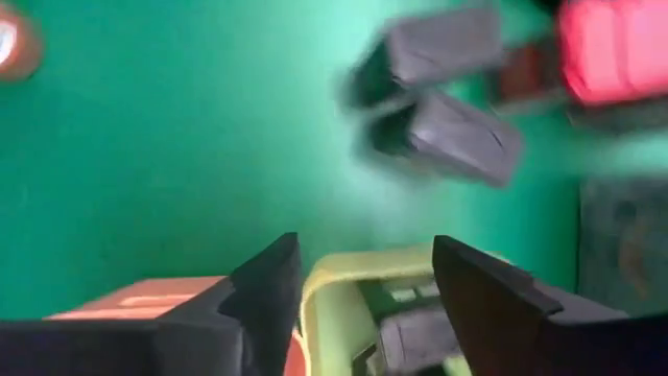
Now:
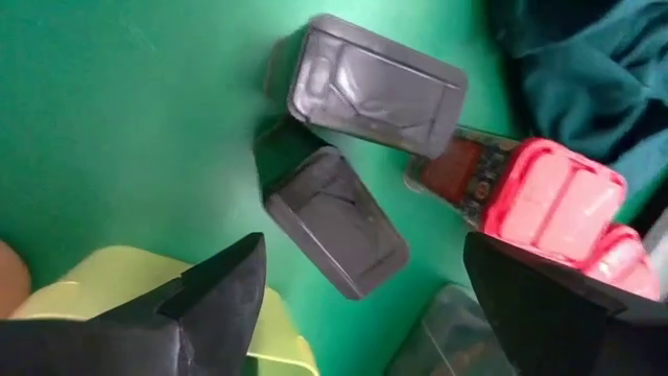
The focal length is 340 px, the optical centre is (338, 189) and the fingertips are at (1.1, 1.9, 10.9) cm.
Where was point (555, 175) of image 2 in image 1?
[602, 21]
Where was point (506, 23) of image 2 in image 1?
out of view
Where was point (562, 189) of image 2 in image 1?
[616, 26]
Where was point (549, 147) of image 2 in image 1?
[582, 5]
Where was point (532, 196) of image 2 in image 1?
[594, 43]
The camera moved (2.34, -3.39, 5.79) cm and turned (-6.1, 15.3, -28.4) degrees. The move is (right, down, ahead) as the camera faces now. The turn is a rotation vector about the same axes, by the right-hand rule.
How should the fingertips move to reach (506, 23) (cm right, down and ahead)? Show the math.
In image 1: out of view, so can't triangulate
Depth ≈ 17.4 cm
Right of the camera = (x − centre x) × depth ÷ focal length = (506 − 338) × 17.4 ÷ 340 = 8.6 cm
Down from the camera = (y − centre y) × depth ÷ focal length = (23 − 189) × 17.4 ÷ 340 = -8.5 cm
Offset = (right, down, depth) − fingertips = (8.6, -8.5, 17.4) − (1.1, 1.9, 10.9) = (7.5, -10.4, 6.5) cm
Between the fingers? no
